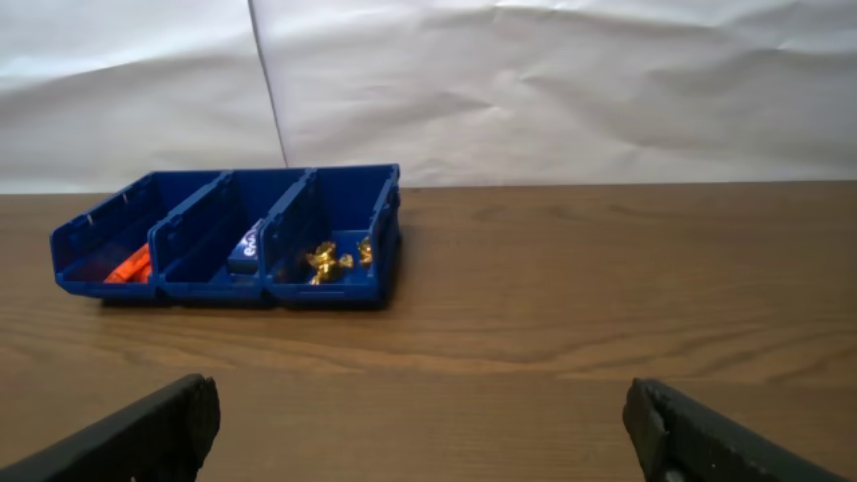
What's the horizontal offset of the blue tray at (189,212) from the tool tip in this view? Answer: left by 229 mm
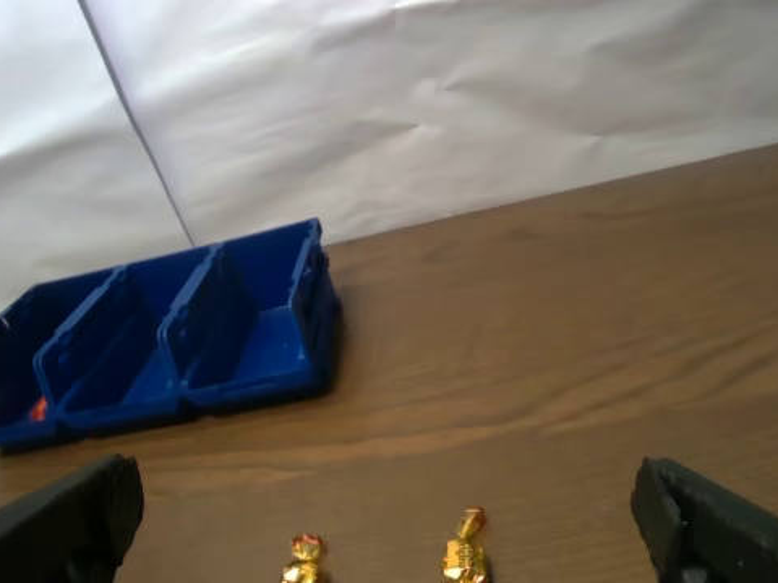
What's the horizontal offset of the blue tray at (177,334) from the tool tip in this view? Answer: left by 159 mm
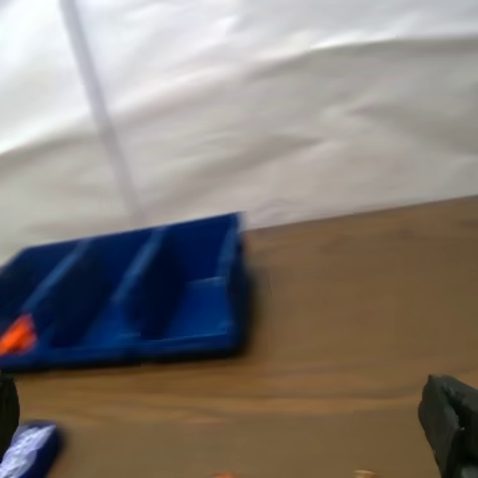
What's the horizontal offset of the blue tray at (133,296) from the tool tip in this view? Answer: left by 89 mm
